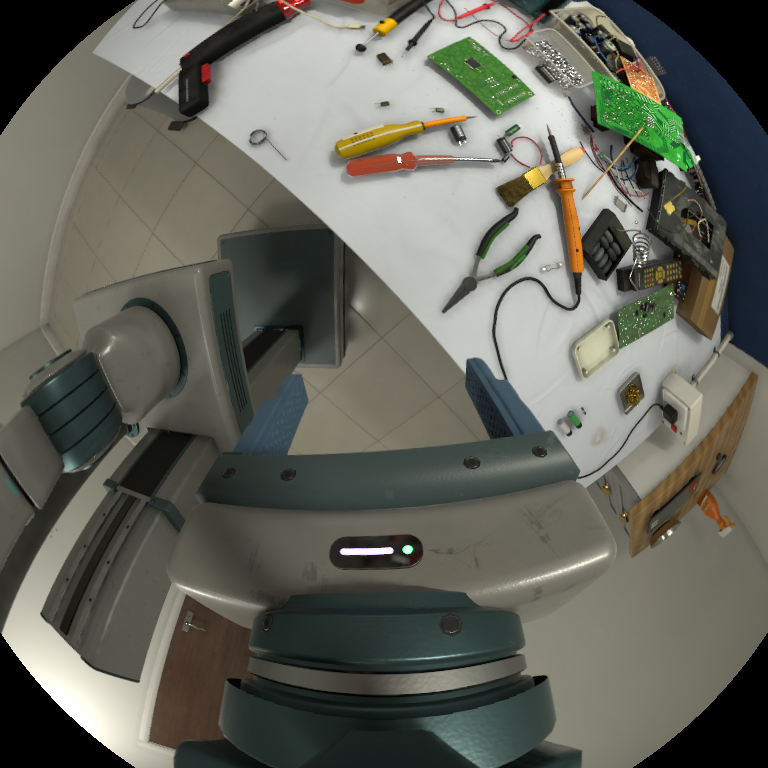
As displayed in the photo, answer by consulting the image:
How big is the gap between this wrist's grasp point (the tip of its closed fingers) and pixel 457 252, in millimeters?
236

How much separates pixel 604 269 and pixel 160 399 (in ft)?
2.157

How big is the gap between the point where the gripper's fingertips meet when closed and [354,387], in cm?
112.2

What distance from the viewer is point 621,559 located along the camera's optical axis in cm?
79.3

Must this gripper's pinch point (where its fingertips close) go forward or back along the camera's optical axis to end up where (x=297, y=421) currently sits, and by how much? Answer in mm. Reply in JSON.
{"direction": "back", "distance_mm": 18}

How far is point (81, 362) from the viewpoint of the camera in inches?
6.06

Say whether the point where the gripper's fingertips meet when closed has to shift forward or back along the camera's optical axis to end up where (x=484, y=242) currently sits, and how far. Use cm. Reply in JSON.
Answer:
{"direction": "forward", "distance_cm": 12.7}

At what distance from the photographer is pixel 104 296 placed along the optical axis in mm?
254

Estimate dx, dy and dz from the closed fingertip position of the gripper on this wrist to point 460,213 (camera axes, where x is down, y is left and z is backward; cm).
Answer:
(-20.6, -9.3, -11.9)

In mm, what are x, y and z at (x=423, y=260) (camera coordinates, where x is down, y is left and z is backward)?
(-153, -49, -316)

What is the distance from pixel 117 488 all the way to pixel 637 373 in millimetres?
918

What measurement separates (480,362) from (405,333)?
1022 millimetres

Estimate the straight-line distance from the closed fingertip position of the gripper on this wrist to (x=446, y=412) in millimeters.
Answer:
1233

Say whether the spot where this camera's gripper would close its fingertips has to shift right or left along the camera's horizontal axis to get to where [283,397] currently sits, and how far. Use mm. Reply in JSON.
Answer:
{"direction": "left", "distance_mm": 53}

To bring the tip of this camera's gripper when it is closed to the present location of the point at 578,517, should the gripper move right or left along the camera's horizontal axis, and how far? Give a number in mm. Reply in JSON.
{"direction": "right", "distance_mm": 44}

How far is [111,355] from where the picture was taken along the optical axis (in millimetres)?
205

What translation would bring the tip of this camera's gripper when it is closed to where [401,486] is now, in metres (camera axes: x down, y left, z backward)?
(0.028, -0.004, 0.099)

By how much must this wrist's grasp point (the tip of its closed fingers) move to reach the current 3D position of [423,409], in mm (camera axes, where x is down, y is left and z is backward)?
(127, -193, -1175)

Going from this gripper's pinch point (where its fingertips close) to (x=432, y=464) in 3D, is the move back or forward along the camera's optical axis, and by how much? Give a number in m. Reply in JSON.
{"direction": "back", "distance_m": 0.094}

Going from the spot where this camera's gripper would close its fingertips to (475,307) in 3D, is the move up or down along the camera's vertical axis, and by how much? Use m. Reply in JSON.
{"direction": "up", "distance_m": 0.099}
